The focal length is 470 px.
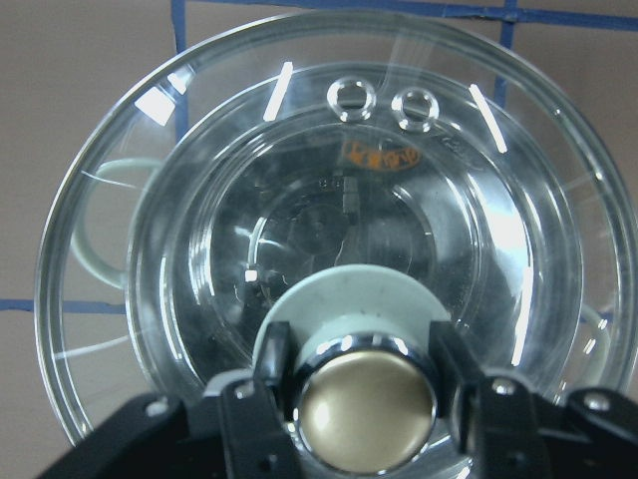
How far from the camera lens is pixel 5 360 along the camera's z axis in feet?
1.211

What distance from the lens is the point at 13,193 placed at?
1.138ft

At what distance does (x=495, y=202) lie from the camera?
0.695 feet

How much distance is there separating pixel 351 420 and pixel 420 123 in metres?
0.129

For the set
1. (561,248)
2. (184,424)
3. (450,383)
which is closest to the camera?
(184,424)

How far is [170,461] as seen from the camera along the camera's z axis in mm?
95

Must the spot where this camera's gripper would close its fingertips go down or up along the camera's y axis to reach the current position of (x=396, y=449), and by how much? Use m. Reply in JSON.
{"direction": "down", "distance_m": 0.022}

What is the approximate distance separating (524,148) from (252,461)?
172 millimetres

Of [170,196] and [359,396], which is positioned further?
[170,196]

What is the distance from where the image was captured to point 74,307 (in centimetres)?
36.5

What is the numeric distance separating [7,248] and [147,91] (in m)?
0.252

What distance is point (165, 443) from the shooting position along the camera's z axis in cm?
9.4

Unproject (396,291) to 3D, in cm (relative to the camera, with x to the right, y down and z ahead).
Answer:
(2.3, 1.8, 15.6)

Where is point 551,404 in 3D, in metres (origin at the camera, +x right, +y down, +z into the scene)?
(0.050, 0.037, 0.104)

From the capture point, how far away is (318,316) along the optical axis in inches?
5.92

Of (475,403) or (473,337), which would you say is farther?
(473,337)

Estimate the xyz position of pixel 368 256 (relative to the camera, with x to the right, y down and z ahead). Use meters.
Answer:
(0.020, 0.009, 0.227)

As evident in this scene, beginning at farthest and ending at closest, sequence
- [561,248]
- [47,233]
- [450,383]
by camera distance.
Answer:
[561,248], [47,233], [450,383]

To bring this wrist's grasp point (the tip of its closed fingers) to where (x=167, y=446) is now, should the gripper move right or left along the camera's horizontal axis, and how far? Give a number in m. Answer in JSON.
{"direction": "left", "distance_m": 0.043}

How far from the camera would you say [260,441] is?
8.5cm

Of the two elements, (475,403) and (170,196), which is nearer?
(475,403)

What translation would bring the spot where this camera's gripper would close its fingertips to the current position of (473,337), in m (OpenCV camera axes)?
(0.058, 0.009, 0.062)

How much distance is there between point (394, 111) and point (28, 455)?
0.407m

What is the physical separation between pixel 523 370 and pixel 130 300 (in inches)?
7.23

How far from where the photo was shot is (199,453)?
100 millimetres

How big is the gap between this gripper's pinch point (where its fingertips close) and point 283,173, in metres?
0.097

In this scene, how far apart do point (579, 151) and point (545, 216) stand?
3.1 cm
